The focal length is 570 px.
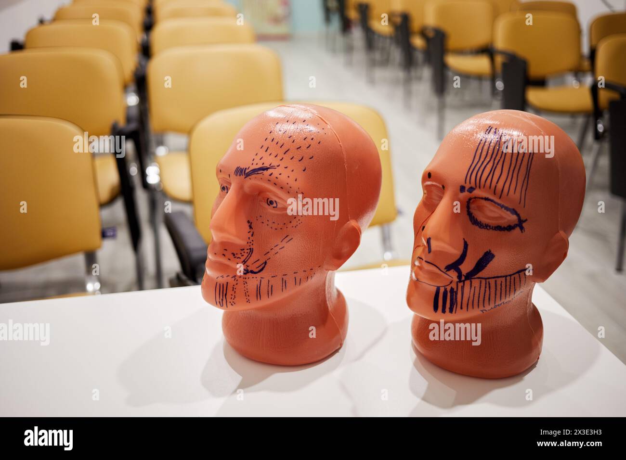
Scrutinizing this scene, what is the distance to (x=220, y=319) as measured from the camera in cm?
112

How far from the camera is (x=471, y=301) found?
842 mm

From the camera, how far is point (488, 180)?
0.78 metres

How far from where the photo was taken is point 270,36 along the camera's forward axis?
851 cm

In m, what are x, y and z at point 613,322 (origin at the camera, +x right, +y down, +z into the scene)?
(0.98, 0.30, 1.87)

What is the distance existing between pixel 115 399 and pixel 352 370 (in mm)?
385

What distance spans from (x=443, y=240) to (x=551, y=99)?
275cm

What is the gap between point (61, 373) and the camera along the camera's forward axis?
97 centimetres

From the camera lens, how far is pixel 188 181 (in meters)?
2.14

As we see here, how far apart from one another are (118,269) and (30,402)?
5.20ft

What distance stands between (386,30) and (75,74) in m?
4.15

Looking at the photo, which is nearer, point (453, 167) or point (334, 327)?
point (453, 167)

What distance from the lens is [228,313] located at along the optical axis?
39.4 inches

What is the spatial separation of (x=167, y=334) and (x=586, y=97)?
2.97 meters

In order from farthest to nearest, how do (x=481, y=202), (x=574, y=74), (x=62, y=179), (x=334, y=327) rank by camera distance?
(x=574, y=74), (x=62, y=179), (x=334, y=327), (x=481, y=202)

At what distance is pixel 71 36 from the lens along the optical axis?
2.88 metres

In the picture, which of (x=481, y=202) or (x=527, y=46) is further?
(x=527, y=46)

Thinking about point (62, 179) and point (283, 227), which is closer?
point (283, 227)

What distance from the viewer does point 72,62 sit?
2123mm

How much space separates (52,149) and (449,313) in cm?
109

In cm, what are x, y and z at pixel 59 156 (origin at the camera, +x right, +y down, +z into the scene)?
(-64, -19, 145)

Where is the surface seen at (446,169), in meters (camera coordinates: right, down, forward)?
(0.19, -0.09, 0.82)

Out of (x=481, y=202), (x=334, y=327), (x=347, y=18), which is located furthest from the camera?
(x=347, y=18)
